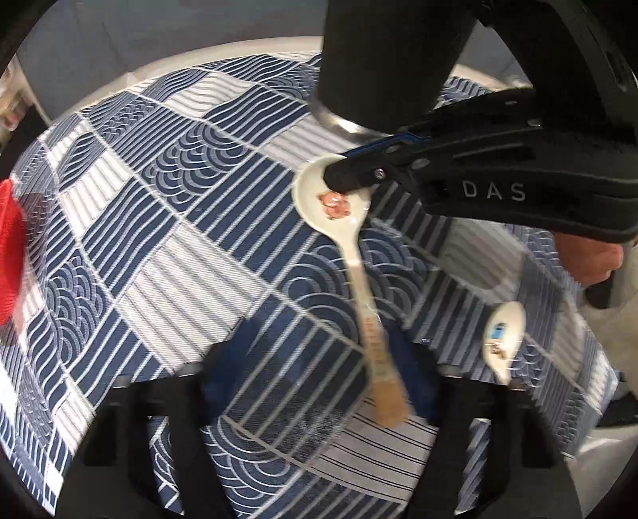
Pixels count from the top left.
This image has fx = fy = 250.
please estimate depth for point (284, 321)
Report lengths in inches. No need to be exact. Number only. 5
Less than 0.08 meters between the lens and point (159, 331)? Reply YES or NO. NO.
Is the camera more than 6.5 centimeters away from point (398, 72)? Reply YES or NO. YES.
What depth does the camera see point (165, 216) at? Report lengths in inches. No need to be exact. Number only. 5
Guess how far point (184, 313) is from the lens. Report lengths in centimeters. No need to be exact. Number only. 12
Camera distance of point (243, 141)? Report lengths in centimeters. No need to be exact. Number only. 17
